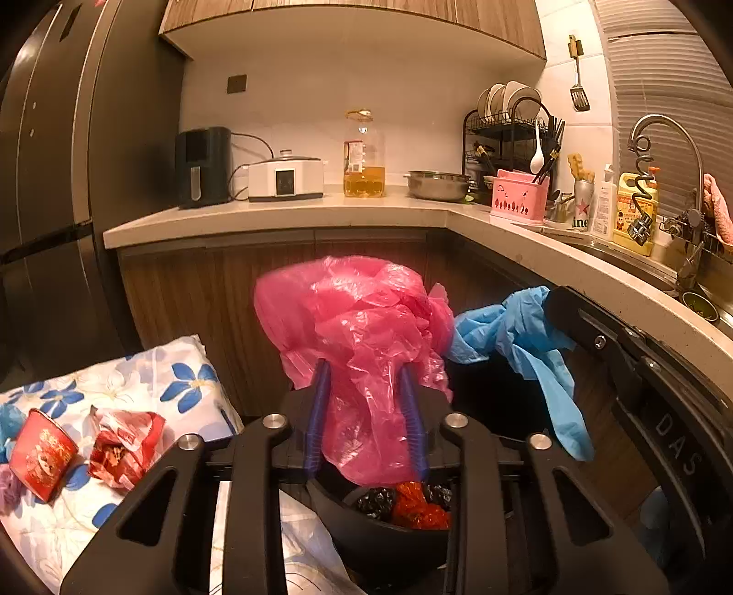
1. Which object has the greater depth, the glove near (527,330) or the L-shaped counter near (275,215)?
The L-shaped counter
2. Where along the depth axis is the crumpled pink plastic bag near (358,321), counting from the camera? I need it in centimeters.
11.6 cm
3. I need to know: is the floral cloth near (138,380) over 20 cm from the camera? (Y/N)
Y
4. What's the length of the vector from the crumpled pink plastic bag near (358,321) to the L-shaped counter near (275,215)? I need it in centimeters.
59.6 cm
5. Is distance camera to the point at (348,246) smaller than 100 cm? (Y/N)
Y
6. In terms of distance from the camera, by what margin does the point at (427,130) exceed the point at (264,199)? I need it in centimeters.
25.8 cm
